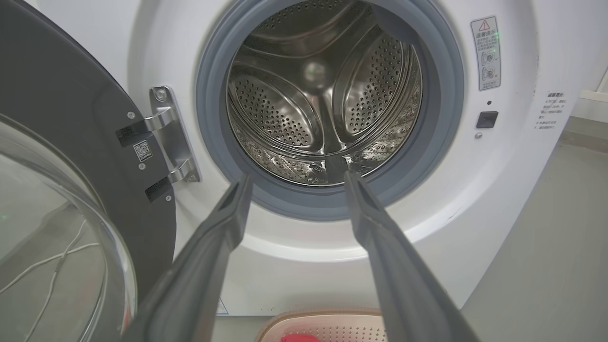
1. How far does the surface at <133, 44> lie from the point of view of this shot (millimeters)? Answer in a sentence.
The camera is separated from the surface at <133, 44> by 250 mm.
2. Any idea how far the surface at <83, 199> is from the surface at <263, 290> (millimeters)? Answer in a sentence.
The actual distance between the surface at <83, 199> and the surface at <263, 290> is close to 401 mm.
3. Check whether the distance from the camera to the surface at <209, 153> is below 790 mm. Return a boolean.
True
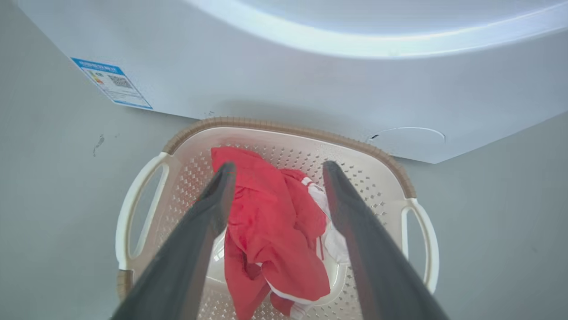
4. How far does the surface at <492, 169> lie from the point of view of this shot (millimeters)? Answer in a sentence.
The camera is separated from the surface at <492, 169> by 470 mm.
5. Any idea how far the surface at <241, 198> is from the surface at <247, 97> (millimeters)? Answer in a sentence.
The actual distance between the surface at <241, 198> and the surface at <247, 97> is close to 139 mm.
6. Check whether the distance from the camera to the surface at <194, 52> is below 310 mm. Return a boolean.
True
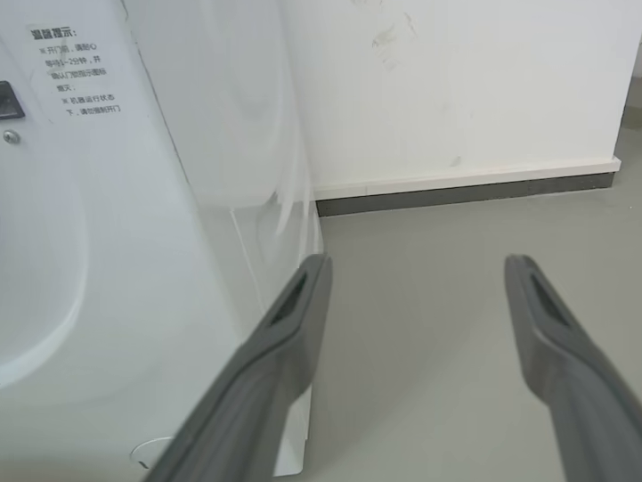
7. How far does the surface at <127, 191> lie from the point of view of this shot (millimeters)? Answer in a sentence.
The camera is separated from the surface at <127, 191> by 307 mm.
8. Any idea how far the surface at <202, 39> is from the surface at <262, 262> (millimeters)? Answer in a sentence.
The actual distance between the surface at <202, 39> and the surface at <262, 262> is close to 204 mm.
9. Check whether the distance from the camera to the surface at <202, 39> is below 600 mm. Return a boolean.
True
